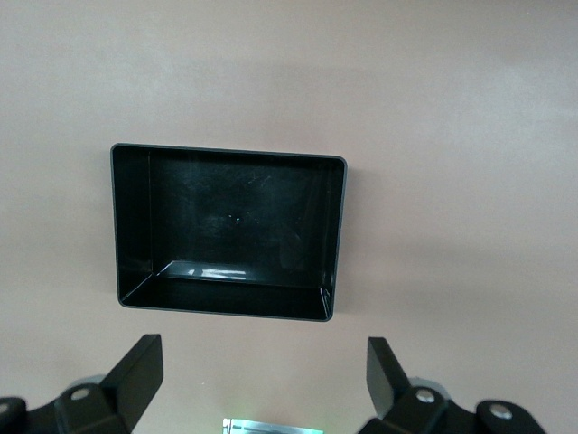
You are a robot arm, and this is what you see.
The along-axis distance from the fingertips to the box at pixel [223, 231] works out to 42.7 cm.
Horizontally, the box at pixel [223, 231] is offset from the gripper to the left.
